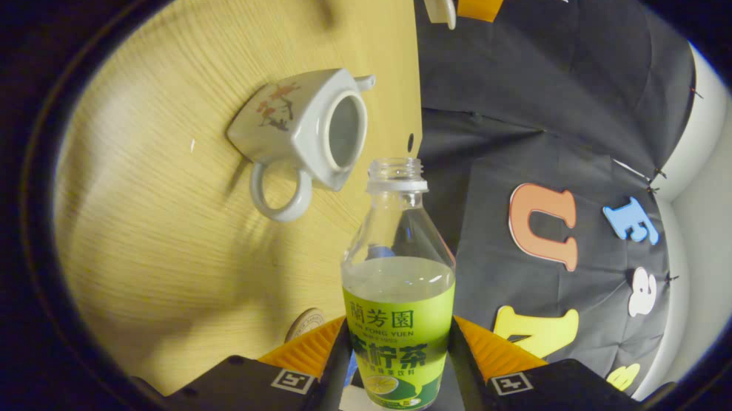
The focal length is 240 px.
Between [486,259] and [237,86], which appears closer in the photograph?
[237,86]

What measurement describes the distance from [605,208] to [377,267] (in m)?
1.147

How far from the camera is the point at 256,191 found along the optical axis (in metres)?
0.120

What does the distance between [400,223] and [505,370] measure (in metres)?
0.091

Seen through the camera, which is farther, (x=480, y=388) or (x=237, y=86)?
(x=237, y=86)

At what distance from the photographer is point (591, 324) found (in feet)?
1.334

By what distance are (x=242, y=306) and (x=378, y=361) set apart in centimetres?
11.6

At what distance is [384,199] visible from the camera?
0.375 feet

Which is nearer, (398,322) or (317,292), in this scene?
(398,322)

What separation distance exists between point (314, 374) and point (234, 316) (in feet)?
0.351

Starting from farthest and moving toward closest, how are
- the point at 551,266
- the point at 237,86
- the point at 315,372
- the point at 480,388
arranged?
1. the point at 551,266
2. the point at 237,86
3. the point at 315,372
4. the point at 480,388

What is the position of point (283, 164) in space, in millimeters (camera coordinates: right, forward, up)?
(-44, 118, 24)

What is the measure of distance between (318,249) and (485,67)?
0.873m

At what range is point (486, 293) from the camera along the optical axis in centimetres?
53.9

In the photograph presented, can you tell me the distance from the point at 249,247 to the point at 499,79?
95.6 centimetres

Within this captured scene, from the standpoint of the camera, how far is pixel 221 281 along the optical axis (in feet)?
0.439

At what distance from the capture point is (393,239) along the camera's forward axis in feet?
0.351

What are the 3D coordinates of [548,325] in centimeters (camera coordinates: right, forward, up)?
(51.3, 45.0, -40.1)

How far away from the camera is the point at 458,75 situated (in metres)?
0.731

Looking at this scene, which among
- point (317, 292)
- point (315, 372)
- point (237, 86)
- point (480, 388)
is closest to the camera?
point (480, 388)

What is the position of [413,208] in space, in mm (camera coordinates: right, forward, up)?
(23, 113, -1)

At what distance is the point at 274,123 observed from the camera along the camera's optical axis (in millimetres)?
101

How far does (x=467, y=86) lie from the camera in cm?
77.3
